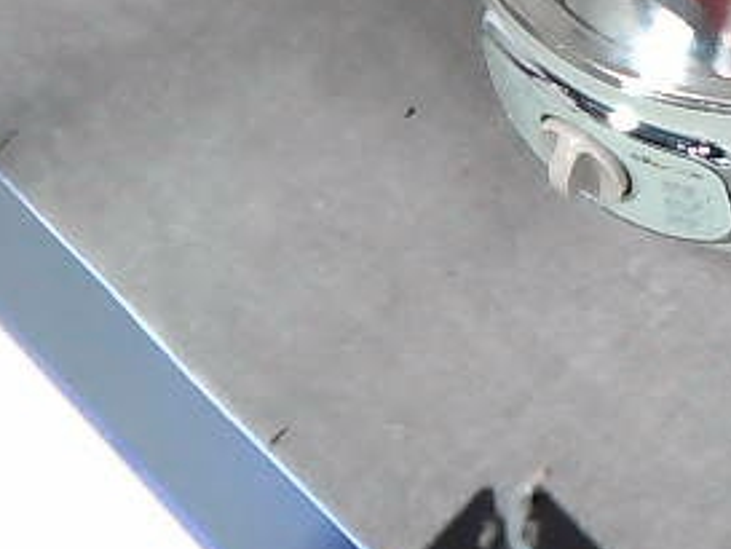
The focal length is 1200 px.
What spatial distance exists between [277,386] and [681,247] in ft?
0.598

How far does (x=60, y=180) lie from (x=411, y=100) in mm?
177

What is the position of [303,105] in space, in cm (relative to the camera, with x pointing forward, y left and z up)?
(57.7, 2.9, 8.0)

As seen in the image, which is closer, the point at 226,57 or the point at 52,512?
the point at 52,512

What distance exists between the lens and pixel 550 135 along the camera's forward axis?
0.420 meters

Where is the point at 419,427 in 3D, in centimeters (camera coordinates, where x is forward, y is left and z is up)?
(49.9, -2.2, -6.3)

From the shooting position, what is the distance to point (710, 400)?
1.512 ft

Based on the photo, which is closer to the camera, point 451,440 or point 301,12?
point 451,440

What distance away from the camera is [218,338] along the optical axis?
545 mm

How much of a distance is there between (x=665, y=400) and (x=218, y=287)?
0.684ft

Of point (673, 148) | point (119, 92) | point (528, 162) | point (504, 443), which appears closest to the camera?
point (673, 148)

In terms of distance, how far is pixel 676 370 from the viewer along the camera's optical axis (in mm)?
470

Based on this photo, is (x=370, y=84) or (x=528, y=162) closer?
(x=528, y=162)

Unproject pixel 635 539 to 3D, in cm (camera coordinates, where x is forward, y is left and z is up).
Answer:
(45.2, -10.3, -10.2)

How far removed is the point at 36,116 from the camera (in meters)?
0.626

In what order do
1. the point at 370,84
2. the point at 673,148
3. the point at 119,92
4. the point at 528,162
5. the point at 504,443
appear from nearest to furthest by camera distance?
the point at 673,148 → the point at 504,443 → the point at 528,162 → the point at 370,84 → the point at 119,92

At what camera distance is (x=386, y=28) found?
1.893 feet

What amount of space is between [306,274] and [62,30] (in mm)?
204

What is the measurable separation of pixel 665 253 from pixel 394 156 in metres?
0.134

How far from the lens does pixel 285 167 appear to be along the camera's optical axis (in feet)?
1.861

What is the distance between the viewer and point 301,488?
19.90 inches

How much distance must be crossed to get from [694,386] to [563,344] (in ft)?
0.187

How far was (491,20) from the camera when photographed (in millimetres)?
422
